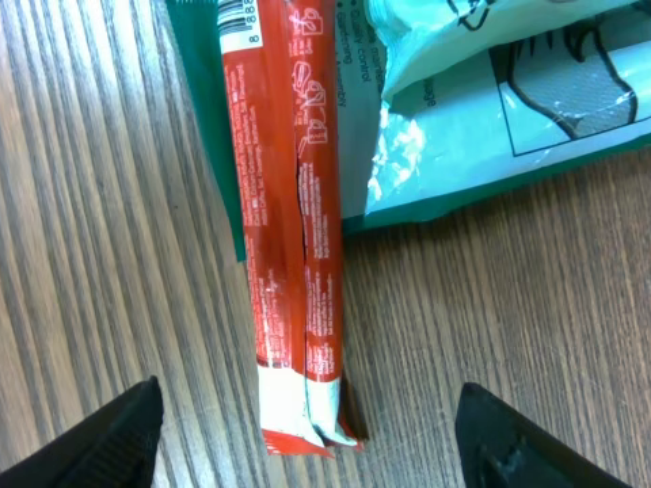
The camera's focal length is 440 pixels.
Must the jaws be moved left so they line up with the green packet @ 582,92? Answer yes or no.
No
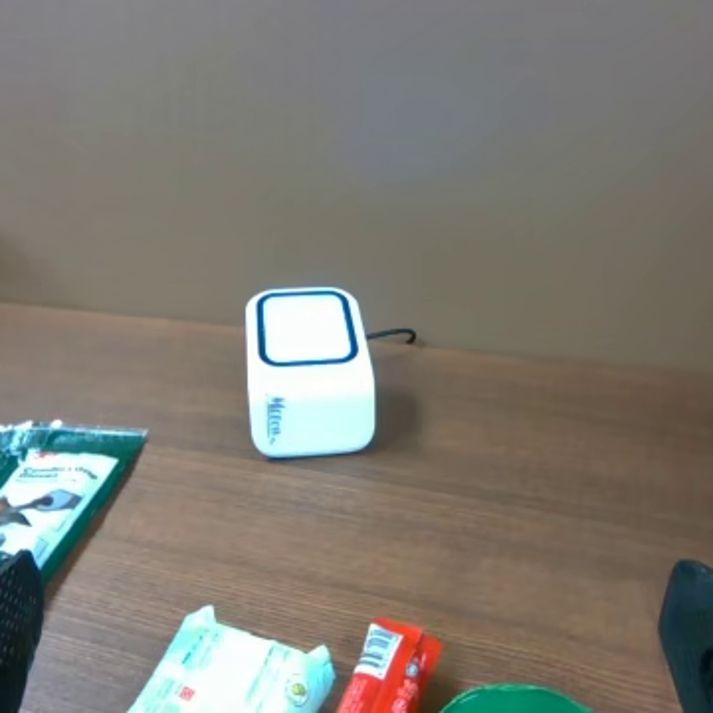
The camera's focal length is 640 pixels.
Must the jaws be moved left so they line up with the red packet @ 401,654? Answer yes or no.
No
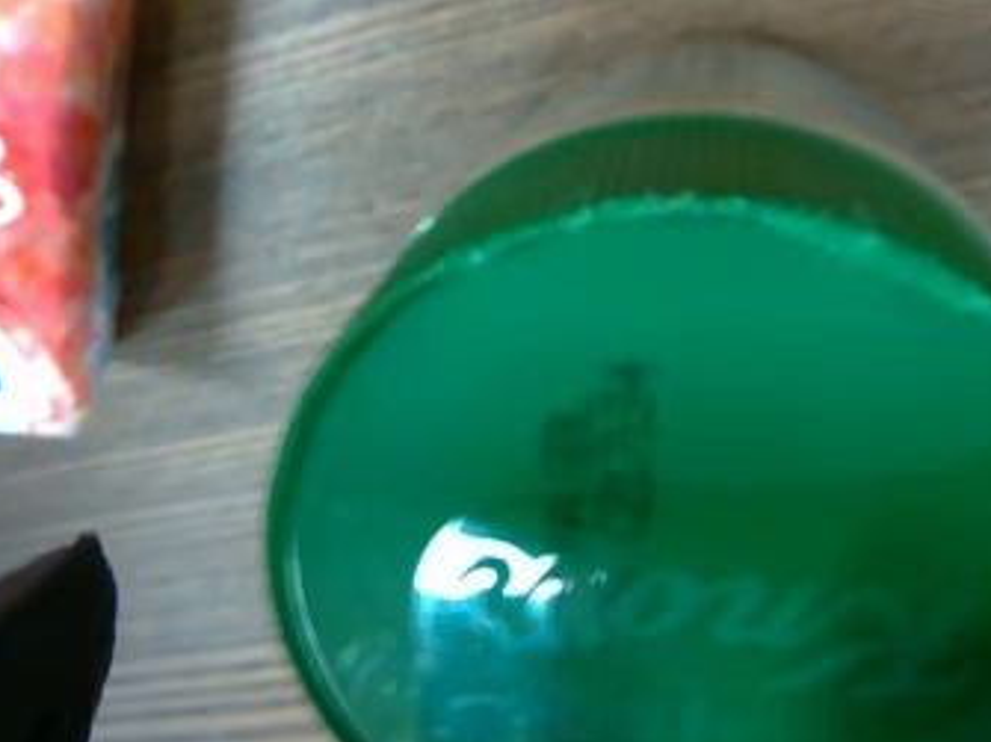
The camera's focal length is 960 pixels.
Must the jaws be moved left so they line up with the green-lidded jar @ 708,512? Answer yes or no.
No
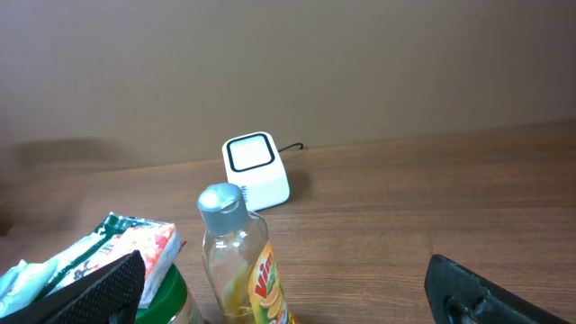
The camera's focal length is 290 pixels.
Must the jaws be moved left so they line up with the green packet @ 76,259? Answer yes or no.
Yes
